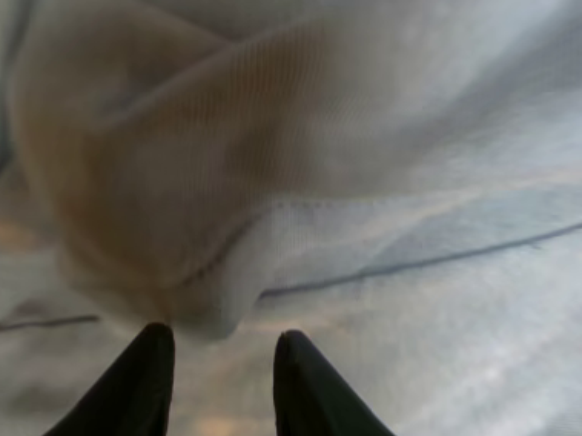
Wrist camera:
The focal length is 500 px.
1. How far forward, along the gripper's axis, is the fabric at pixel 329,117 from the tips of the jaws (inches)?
1.1 in
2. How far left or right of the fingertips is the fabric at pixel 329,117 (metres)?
0.022 m right
